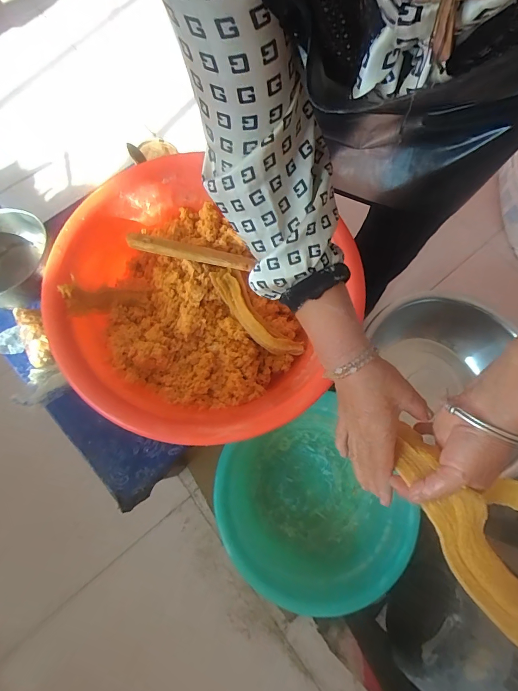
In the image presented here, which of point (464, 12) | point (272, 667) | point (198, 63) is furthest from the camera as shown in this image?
point (272, 667)

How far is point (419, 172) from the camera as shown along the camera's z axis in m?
0.554

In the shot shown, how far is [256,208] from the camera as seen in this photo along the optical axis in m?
0.326

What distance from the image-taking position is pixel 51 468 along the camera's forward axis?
1040mm

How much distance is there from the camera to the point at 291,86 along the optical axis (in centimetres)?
27.0

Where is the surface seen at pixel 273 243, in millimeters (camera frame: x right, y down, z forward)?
(13, -101, 343)

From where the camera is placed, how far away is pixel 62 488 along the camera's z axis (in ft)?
3.411

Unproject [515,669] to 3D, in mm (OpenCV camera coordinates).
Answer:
(437, 547, 680)

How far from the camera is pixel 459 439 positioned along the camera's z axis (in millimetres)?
342

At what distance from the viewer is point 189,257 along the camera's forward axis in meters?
0.552

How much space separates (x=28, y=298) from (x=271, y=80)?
54.5 centimetres

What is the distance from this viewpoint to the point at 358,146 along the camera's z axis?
0.554 m

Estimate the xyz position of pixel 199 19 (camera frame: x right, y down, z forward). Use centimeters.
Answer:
(-3.9, -21.0, 21.3)

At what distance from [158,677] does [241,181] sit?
3.733 feet

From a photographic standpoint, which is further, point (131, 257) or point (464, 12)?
point (131, 257)

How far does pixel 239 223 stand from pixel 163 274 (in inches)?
10.22

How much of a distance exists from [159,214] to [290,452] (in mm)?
717

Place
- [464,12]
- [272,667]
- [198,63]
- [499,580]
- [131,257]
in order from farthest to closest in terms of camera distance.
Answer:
[272,667]
[131,257]
[499,580]
[198,63]
[464,12]

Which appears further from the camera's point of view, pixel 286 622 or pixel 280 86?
pixel 286 622

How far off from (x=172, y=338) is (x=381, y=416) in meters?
0.322

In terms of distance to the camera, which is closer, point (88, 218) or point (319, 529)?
point (88, 218)

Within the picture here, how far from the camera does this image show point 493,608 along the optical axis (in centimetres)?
34.1

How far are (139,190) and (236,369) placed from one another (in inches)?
12.62
